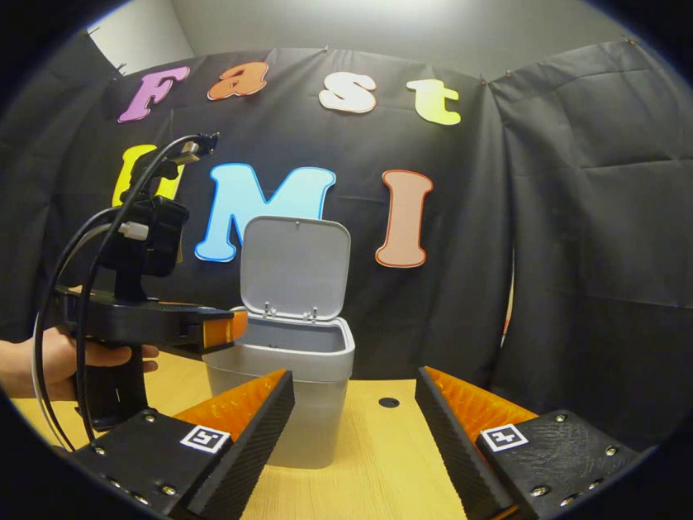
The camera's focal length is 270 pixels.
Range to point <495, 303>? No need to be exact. I'd estimate 728 millimeters.
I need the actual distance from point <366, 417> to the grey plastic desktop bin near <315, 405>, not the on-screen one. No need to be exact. The distance is about 309 millimeters.
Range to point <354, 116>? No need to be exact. That's 708 millimeters.
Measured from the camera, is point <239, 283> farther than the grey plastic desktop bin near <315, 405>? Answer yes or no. Yes
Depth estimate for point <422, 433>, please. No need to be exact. About 425 millimeters.
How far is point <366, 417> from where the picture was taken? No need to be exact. It's roughly 504 millimeters from the lens.
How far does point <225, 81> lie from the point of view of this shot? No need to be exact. 653 millimeters or so.
